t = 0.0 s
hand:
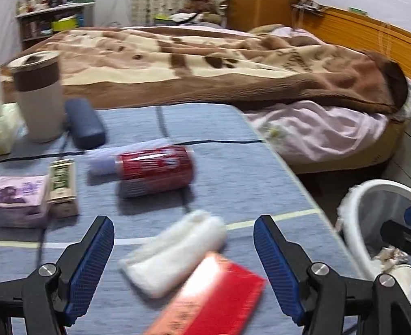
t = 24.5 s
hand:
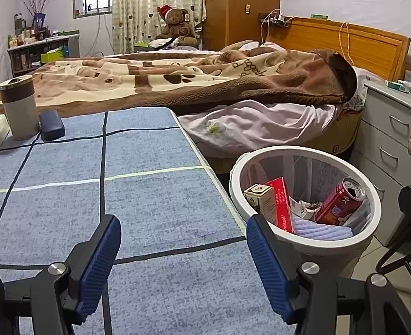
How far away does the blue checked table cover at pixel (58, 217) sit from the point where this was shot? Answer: It's about 27.3 centimeters away.
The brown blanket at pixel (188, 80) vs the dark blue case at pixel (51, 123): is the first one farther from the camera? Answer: Yes
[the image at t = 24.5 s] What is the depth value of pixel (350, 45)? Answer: 118.8 centimeters, roughly.
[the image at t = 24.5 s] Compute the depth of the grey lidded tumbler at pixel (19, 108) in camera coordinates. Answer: Close to 41.4 centimeters.
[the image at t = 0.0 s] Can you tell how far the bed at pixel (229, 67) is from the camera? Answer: 88.4 centimeters or so.
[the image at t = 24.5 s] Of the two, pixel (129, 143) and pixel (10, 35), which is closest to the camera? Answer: Going with pixel (129, 143).
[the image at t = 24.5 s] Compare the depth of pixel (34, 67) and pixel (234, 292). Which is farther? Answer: Pixel (34, 67), by depth.
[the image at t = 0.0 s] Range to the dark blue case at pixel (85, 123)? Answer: It's 35.4 centimeters away.
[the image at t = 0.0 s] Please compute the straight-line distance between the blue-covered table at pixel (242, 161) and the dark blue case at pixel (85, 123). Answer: 24.5 centimeters or so.
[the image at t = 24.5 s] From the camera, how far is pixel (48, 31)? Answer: Looks like 199.0 centimeters.
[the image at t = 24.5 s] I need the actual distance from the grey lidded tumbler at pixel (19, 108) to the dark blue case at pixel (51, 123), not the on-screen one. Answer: About 8.4 centimeters apart.
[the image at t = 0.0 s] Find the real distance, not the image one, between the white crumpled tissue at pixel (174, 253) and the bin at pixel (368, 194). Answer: Straight line: 30.5 centimeters.
